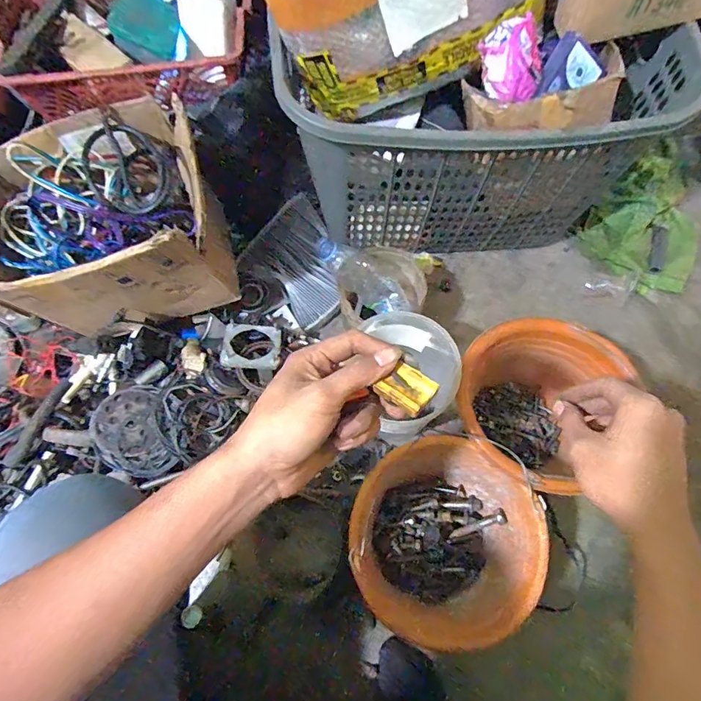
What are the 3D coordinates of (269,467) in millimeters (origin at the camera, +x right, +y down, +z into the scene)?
(-53, 78, 285)

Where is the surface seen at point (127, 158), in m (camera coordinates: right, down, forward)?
(-0.315, -0.268, 0.658)

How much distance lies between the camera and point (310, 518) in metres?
0.709

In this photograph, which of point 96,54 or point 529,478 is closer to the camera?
point 529,478

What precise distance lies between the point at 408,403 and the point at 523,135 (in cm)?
46.2

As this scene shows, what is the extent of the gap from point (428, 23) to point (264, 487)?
1.929 feet

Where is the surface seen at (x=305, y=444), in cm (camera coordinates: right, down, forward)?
(-2.9, 6.3, 28.8)

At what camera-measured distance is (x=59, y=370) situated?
29.59 inches

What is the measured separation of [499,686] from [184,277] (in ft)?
2.471

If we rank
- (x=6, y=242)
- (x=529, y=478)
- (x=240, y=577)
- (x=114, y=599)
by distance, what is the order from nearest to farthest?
(x=114, y=599)
(x=529, y=478)
(x=6, y=242)
(x=240, y=577)

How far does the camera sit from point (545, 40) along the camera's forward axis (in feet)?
2.130

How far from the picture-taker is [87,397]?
712 mm

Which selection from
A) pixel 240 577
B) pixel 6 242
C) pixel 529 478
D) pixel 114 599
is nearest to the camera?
pixel 114 599

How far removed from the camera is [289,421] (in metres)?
0.283

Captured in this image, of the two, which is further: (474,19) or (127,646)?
(474,19)

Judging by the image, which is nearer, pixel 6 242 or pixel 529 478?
pixel 529 478

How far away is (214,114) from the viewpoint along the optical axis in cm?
69.6

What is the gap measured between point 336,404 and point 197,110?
0.585 m

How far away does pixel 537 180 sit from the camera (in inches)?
26.47

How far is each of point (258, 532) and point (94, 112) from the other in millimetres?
660

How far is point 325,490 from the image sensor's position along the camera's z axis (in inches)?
28.20

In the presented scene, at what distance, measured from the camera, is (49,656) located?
24.9 centimetres

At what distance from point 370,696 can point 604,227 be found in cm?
91.1
